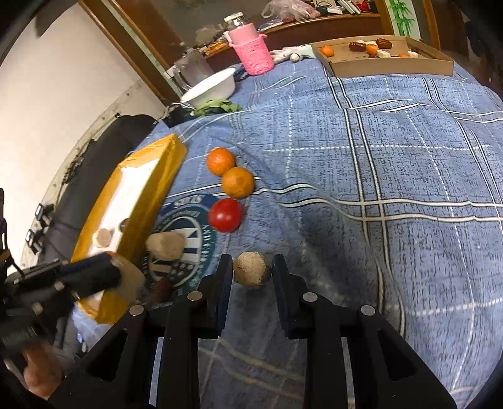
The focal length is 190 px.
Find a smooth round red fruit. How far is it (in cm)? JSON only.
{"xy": [226, 213], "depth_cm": 16.7}
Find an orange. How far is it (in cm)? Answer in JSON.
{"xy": [238, 185], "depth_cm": 17.9}
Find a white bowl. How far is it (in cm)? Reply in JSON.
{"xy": [219, 86], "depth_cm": 34.2}
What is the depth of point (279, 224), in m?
0.158
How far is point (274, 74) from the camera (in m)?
0.369
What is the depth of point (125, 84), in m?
1.049
